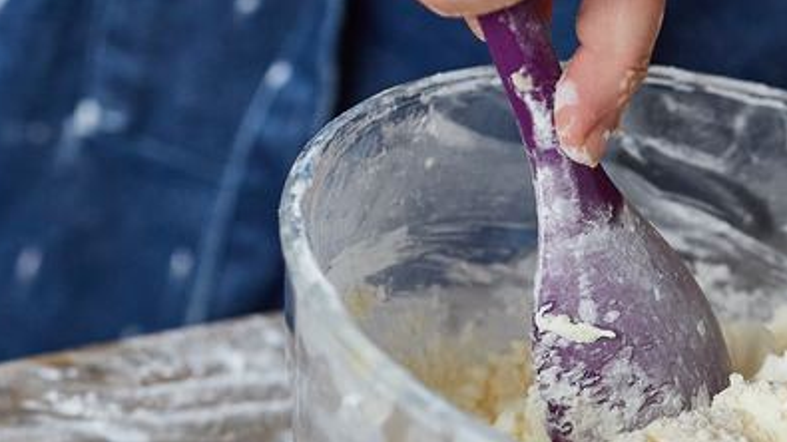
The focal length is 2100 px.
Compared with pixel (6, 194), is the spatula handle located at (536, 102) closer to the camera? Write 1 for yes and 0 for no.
1
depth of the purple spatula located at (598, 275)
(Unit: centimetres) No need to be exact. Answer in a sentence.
The purple spatula located at (598, 275) appears at a camera distance of 54 cm.
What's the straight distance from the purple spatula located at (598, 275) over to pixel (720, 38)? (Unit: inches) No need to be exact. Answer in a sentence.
The 3D distance between the purple spatula located at (598, 275) and pixel (720, 38) comes to 7 in.
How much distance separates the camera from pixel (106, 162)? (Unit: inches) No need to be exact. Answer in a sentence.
The depth of pixel (106, 162) is 30 in.
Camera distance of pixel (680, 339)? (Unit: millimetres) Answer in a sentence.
The distance between the lens and pixel (680, 339) is 540 mm.
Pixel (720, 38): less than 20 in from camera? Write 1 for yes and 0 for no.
0
